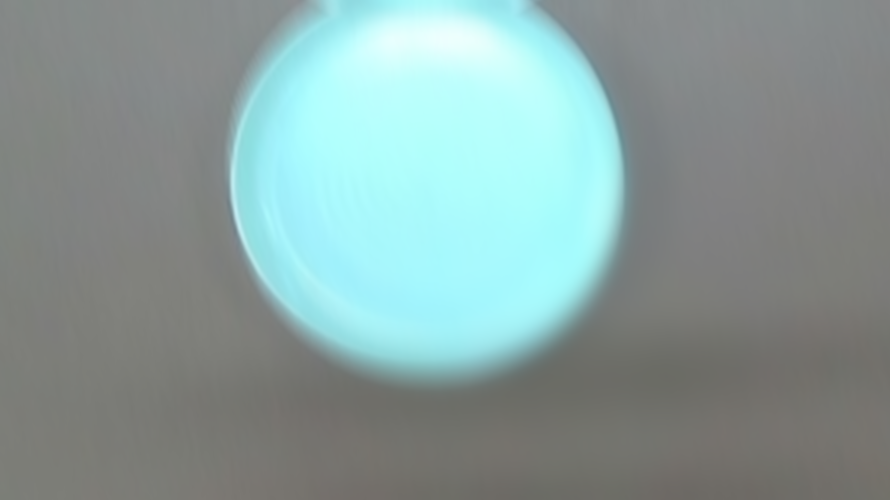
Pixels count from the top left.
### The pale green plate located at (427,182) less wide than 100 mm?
nope

